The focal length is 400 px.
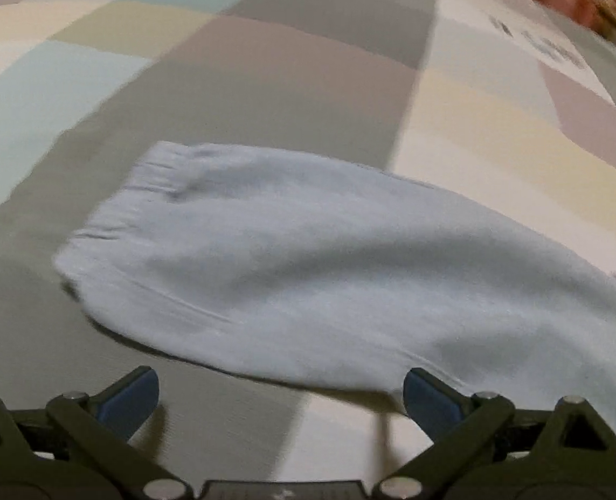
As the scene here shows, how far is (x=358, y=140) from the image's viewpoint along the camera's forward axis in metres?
0.289

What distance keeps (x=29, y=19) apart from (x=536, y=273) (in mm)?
644

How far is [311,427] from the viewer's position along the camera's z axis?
0.169 m

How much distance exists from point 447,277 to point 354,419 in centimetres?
9.2

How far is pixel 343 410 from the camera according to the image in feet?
0.576

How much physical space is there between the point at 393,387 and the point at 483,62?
0.429 meters

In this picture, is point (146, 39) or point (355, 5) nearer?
point (146, 39)

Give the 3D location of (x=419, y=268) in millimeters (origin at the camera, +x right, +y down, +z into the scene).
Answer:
(60, 9, 210)

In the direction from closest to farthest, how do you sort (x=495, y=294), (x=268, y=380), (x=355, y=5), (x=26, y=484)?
(x=26, y=484) → (x=268, y=380) → (x=495, y=294) → (x=355, y=5)

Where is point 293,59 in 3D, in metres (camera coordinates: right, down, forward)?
(-0.011, -0.179, 0.349)

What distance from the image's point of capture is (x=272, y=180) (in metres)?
0.220

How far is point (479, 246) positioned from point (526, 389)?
8.5 centimetres

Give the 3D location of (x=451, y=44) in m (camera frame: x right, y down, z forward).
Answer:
(0.185, -0.260, 0.441)

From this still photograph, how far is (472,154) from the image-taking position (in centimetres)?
30.6

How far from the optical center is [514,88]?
40.5cm

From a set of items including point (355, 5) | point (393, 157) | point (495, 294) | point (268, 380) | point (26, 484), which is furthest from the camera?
point (355, 5)

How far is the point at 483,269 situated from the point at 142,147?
233 millimetres

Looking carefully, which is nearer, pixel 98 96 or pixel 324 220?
pixel 324 220

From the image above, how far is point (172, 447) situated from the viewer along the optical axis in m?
0.153

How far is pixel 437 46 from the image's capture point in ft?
1.407

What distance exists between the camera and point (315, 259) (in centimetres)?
19.9

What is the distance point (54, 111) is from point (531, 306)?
377 mm

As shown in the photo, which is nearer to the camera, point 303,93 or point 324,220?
point 324,220
